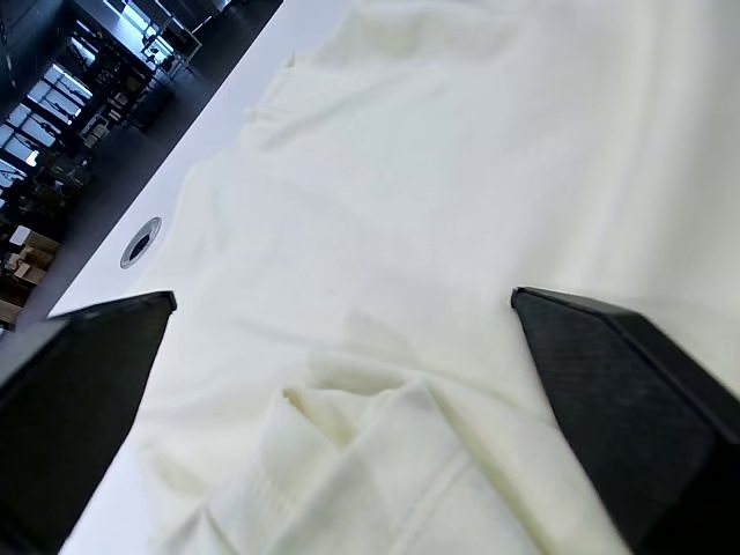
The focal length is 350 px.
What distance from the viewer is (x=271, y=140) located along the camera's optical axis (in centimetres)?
29.6

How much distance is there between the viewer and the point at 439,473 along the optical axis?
0.276 feet

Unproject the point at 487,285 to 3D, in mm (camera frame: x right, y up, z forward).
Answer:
(38, 2, 111)

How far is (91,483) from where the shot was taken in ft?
0.219

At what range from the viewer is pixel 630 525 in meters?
0.060

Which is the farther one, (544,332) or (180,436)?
(180,436)

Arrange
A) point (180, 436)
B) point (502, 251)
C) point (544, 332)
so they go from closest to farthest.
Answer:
point (544, 332)
point (502, 251)
point (180, 436)

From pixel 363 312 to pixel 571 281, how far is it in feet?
0.233

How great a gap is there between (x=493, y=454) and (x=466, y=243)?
70 mm

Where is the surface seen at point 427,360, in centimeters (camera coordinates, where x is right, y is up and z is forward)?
(1.9, -2.1, 10.9)

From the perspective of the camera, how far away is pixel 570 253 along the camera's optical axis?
0.335ft

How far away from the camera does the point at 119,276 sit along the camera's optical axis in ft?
1.162

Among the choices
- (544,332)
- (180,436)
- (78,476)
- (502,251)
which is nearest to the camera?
(78,476)

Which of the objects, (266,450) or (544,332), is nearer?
(544,332)

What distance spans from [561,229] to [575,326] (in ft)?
0.154

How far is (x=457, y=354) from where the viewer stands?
4.14 inches

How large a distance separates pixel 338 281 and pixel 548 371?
0.097 meters

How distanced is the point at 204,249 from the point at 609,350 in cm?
27.6

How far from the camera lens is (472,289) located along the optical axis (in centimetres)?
11.4

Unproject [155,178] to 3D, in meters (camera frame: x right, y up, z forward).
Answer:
(-0.271, 0.145, 0.449)

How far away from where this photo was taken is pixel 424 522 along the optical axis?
0.264ft

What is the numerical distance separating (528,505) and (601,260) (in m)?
0.066
